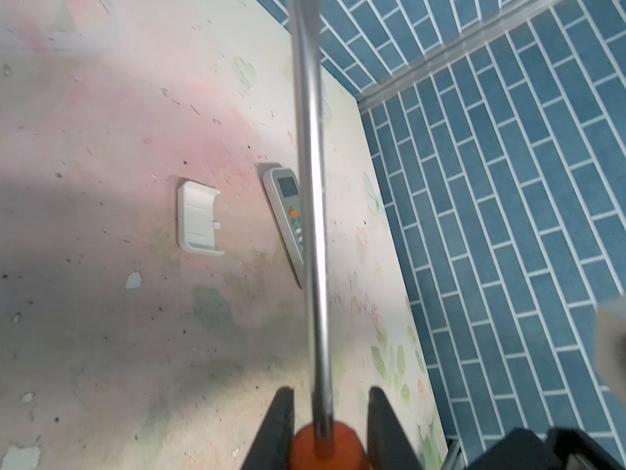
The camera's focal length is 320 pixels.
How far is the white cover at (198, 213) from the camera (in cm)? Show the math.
Real span ~ 5.6 cm
Edges: (198, 183), (200, 253)
Span in the image = sqrt((200 - 198)**2 + (253 - 183)**2) = 70 px
Distance from the camera = focal length * real span / span in the image = 320 * 5.6 / 70 = 25.6 cm
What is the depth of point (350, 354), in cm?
40.7
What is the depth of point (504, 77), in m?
0.674
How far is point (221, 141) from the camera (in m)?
0.330
